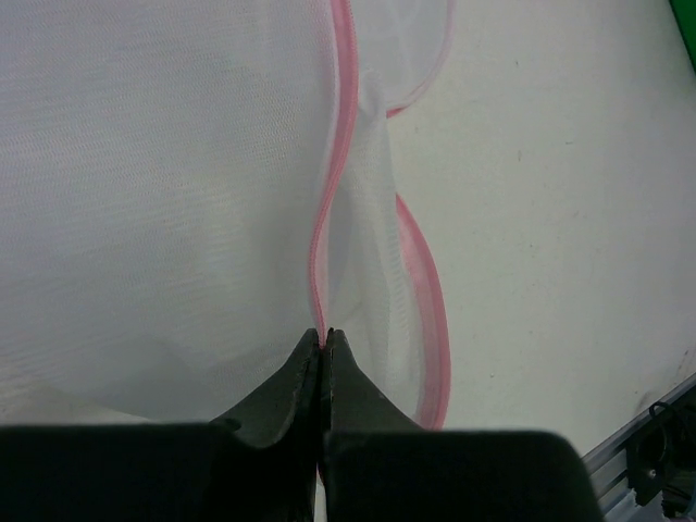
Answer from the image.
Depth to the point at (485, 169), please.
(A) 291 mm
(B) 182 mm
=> A
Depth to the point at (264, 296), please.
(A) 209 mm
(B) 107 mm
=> A
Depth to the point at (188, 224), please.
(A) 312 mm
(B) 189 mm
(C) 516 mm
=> B
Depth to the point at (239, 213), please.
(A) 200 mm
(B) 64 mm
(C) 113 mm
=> A
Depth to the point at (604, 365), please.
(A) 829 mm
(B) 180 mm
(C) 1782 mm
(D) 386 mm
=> D
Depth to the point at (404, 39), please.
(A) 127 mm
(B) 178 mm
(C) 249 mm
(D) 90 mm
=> C
